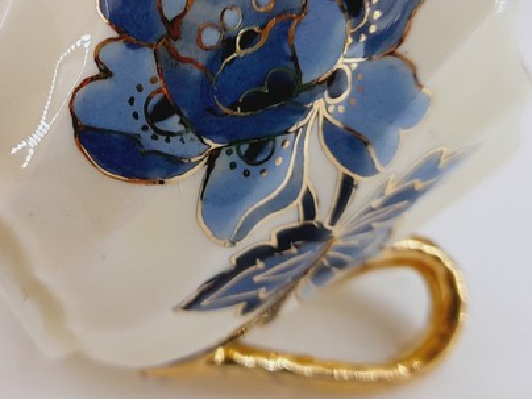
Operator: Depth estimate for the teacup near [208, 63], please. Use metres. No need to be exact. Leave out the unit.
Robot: 0.13
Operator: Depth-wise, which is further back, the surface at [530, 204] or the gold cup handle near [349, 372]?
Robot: surface at [530, 204]
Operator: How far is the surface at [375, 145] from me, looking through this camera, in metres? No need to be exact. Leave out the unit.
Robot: 0.13
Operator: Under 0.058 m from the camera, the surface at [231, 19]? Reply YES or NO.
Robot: NO.
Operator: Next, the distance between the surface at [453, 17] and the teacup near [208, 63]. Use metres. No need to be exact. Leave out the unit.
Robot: 0.02
